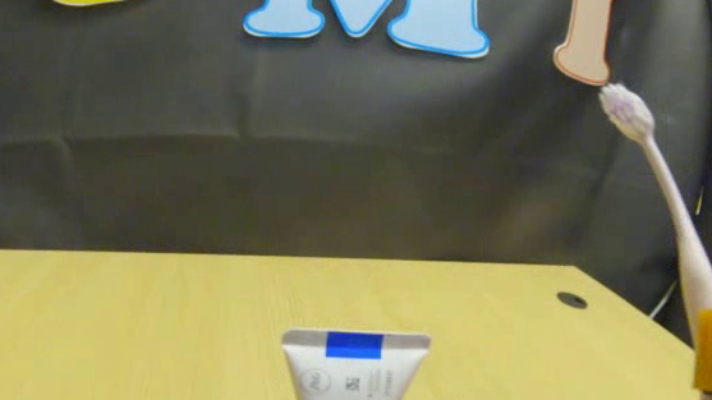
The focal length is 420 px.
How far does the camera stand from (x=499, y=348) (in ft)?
1.47

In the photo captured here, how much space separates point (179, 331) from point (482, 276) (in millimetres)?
501

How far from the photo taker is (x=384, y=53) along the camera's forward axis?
0.63 meters

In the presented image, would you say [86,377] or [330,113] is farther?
[330,113]

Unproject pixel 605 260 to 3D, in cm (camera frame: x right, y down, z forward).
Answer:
(49.5, 11.0, 69.5)

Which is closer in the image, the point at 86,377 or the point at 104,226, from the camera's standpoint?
the point at 86,377

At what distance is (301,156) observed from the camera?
25.09 inches

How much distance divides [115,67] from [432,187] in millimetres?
575

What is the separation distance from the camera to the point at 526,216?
0.71 m

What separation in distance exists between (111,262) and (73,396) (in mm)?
323

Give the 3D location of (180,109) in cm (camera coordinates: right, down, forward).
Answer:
(-26.8, -17.2, 58.9)

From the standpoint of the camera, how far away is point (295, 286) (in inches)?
21.50

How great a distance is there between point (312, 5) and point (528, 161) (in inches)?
18.61

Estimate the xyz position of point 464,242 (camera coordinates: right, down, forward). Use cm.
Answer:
(19.5, 8.1, 71.3)

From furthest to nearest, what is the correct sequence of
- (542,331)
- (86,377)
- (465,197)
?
(465,197) → (542,331) → (86,377)

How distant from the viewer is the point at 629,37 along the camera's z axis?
581 mm

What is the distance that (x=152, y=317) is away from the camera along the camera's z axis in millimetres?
411

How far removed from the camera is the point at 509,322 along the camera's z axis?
1.697 feet

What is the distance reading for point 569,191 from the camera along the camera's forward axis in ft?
2.26

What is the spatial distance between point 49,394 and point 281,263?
41.8cm

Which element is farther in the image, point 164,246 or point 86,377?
point 164,246

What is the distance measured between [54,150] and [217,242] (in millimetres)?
350

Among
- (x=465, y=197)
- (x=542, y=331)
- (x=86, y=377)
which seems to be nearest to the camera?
(x=86, y=377)
